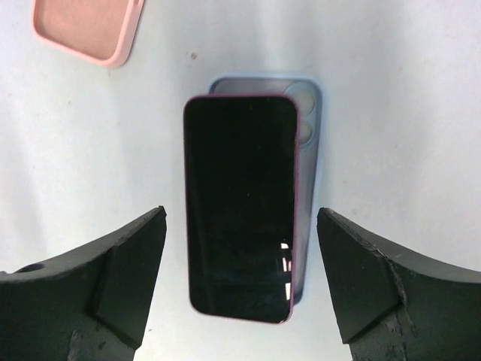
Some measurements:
Along the approach direction, how far is the light blue phone case near (307,150) past the fingertips? Report lengths in mm. Roughly is fine. Just the number. 51
The gripper needs to line up with the light blue phone case near (307,150); what side-to-side move does that take? Report lengths in mm. Roughly is fine. Just the number. Positive means right. +42
